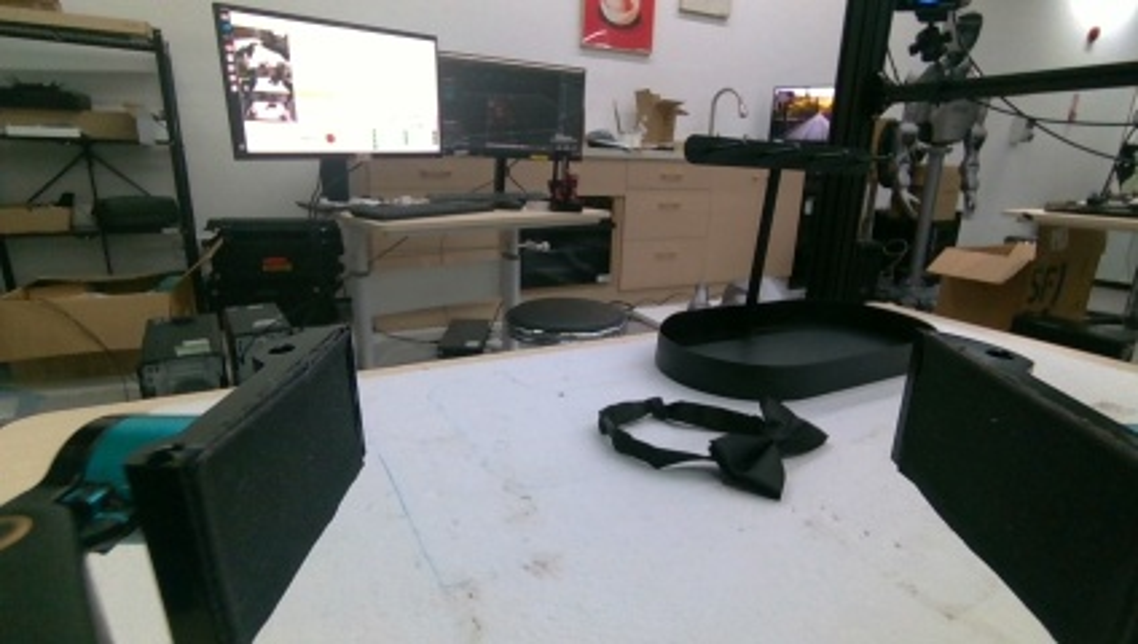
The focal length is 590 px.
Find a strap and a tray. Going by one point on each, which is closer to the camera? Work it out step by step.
Strap: at (771, 436), depth ≈ 36.1 cm
Tray: at (787, 350), depth ≈ 57.4 cm
Compare the depths: 36.1 < 57.4
Closer to the camera: strap
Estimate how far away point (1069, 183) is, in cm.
508.7
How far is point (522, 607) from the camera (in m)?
0.24
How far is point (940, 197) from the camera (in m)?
3.58
